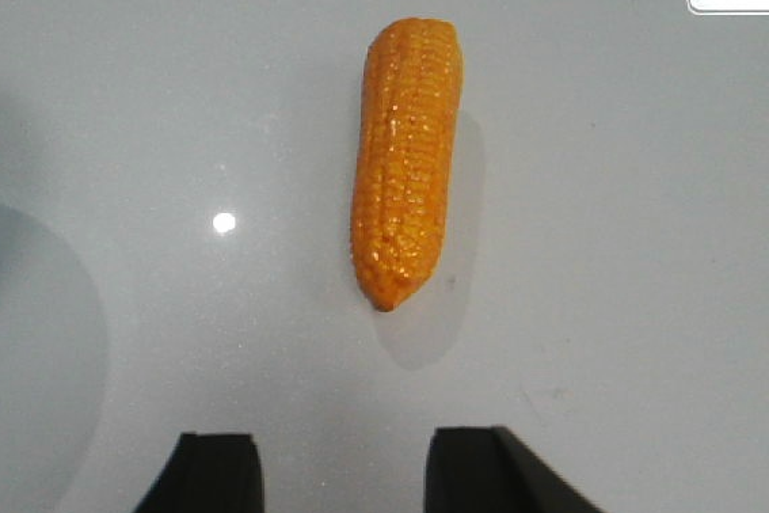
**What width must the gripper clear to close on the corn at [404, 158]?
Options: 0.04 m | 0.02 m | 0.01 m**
0.04 m

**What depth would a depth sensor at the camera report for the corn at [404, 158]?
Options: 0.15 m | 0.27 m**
0.27 m

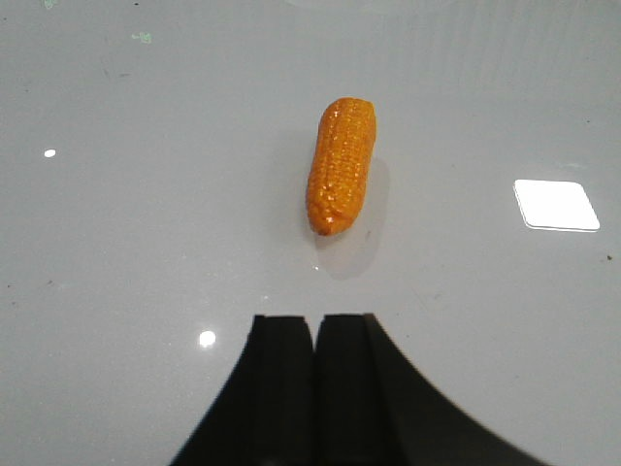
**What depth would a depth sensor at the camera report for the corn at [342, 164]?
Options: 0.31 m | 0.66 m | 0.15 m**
0.31 m

